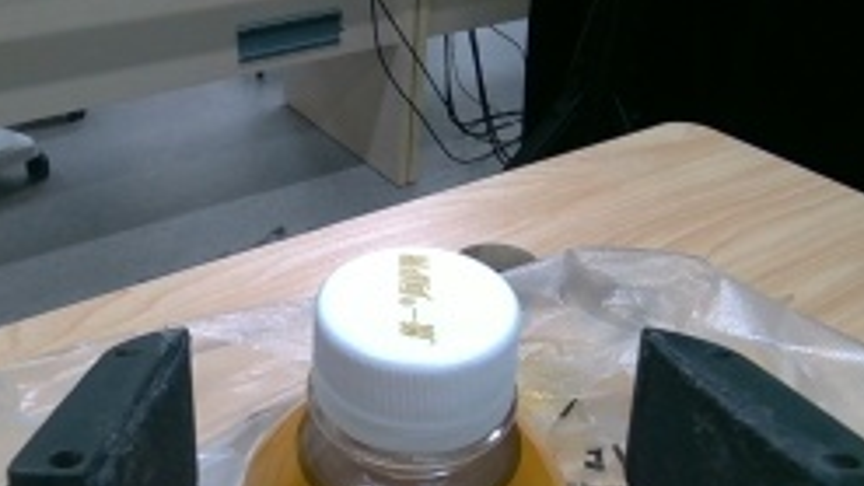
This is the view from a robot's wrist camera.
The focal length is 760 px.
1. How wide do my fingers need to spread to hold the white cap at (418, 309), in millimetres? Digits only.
27
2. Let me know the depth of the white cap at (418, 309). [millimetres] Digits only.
107
